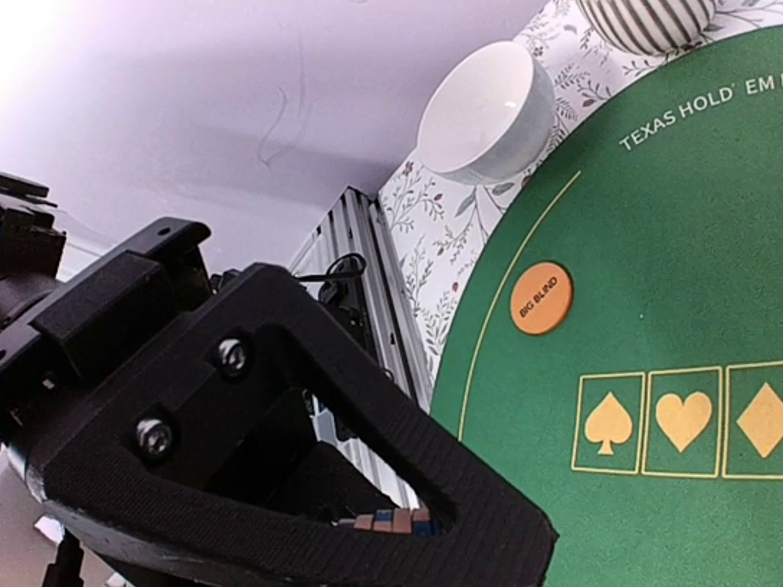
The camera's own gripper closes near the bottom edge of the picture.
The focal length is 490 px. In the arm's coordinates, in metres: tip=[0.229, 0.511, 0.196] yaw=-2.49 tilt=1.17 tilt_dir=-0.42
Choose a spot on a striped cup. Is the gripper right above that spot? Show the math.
Striped cup: pixel (641, 17)
Where the gripper would land: (414, 576)
Gap right in the image ≈ 0.086 m
Gap up in the image ≈ 0.281 m
Image right, in the arm's axes = (cos(yaw), sin(yaw)) = (cos(-2.49), sin(-2.49)) = (-0.795, -0.606)
Image up, in the arm's axes = (-sin(yaw), cos(yaw)) = (0.606, -0.795)
Move = gap right × image right + gap up × image up = 0.086 × (-0.795, -0.606) + 0.281 × (0.606, -0.795) = (0.102, -0.276) m
New position = tip + move = (0.229, 0.511) + (0.102, -0.276) = (0.331, 0.235) m
Length of the move = √(0.102² + (-0.276)²) = 0.294 m
Lined up (within 0.02 m)? 0.294 ≥ 0.02, so no
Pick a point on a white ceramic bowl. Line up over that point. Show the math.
White ceramic bowl: pixel (487, 123)
Where the gripper would land: (414, 576)
Gap right in the image ≈ -0.063 m, ignoring height (the point only appears right of the landing spot because of the viewpoint)
Gap up in the image ≈ 0.321 m
Image right, in the arm's axes = (cos(yaw), sin(yaw)) = (cos(-2.49), sin(-2.49)) = (-0.795, -0.606)
Image up, in the arm's axes = (-sin(yaw), cos(yaw)) = (0.606, -0.795)
Move = gap right × image right + gap up × image up = -0.063 × (-0.795, -0.606) + 0.321 × (0.606, -0.795) = (0.245, -0.217) m
New position = tip + move = (0.229, 0.511) + (0.245, -0.217) = (0.474, 0.294) m
Length of the move = √(0.245² + (-0.217)²) = 0.327 m
Lined up before moving (within 0.02 m)? 0.327 ≥ 0.02, so no
